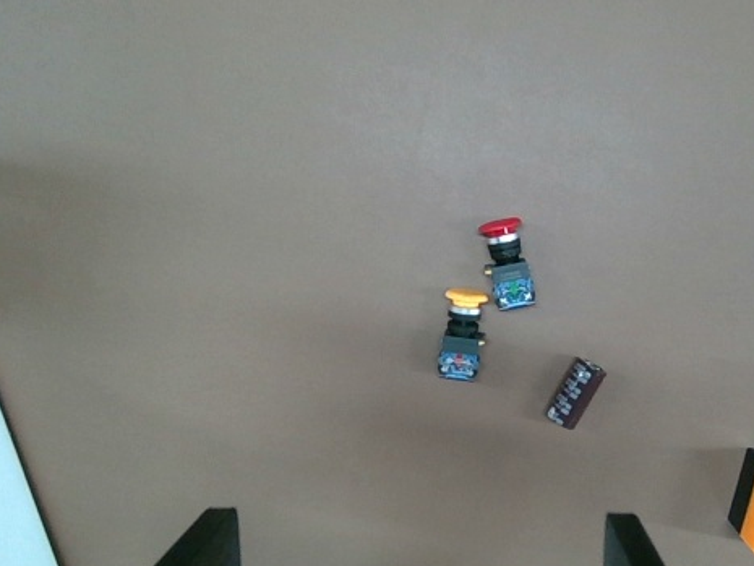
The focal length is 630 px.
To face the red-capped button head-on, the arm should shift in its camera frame up.
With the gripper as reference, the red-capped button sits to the right.
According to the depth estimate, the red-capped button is 0.549 metres from the camera.
